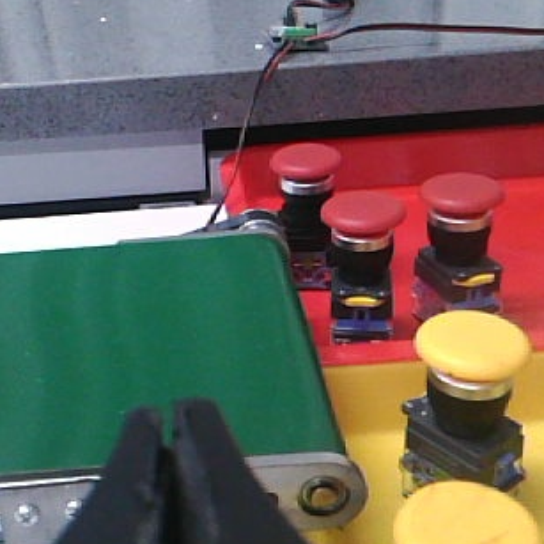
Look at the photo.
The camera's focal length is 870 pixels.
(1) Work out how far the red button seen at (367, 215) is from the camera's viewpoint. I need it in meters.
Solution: 0.393 m
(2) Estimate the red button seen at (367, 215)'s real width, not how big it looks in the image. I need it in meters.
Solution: 0.037 m
